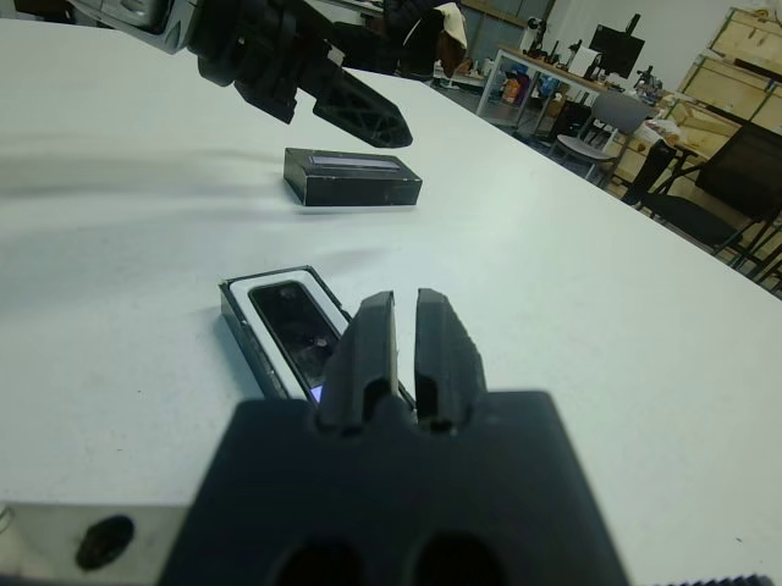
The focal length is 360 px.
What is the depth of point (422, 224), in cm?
33.4
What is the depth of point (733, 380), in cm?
28.0
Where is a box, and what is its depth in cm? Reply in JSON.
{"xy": [324, 177], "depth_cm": 29.1}
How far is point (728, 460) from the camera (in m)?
0.21
